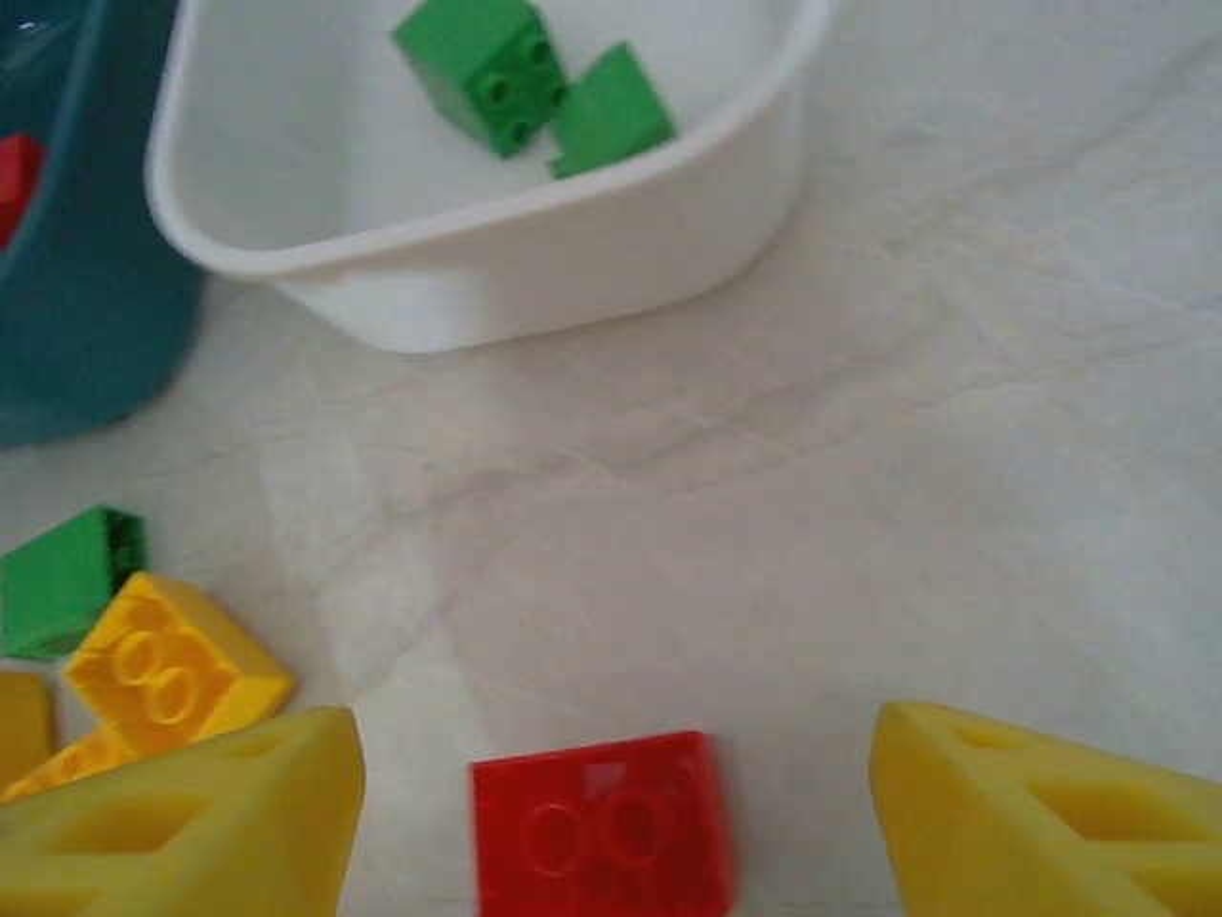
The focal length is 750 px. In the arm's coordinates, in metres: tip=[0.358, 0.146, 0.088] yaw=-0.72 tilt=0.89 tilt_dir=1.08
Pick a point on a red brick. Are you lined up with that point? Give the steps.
Red brick: pixel (600, 826)
Going straight down, the gripper lands at: (691, 756)
Error right in the image: about -0.018 m
Error up in the image: about -0.012 m
Image right, in the arm's axes = (cos(yaw), sin(yaw)) = (cos(-0.72), sin(-0.72)) = (0.752, -0.659)
Image up, in the arm's axes = (-sin(yaw), cos(yaw)) = (0.659, 0.752)
Move = error right * image right + error up * image up = -0.018 * (0.752, -0.659) + (-0.012) * (0.659, 0.752) = (-0.021, 0.003) m
Target = tip + move = (0.358, 0.146) + (-0.021, 0.003) = (0.337, 0.149) m
Distance to move = sqrt((-0.021)^2 + 0.003^2) = 0.021 m
Lined up (within 0.02 m)? 0.021 >= 0.02, so no
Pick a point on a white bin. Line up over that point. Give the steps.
White bin: pixel (575, 287)
Going straight down, the gripper lands at: (691, 756)
Error right in the image: about -0.020 m
Error up in the image: about 0.103 m
Image right, in the arm's axes = (cos(yaw), sin(yaw)) = (cos(-0.72), sin(-0.72)) = (0.752, -0.659)
Image up, in the arm's axes = (-sin(yaw), cos(yaw)) = (0.659, 0.752)
Move = error right * image right + error up * image up = -0.020 * (0.752, -0.659) + 0.103 * (0.659, 0.752) = (0.053, 0.091) m
Target = tip + move = (0.358, 0.146) + (0.053, 0.091) = (0.411, 0.237) m
Distance to move = sqrt(0.053^2 + 0.091^2) = 0.105 m
Lined up already (within 0.02 m)? 0.105 >= 0.02, so no
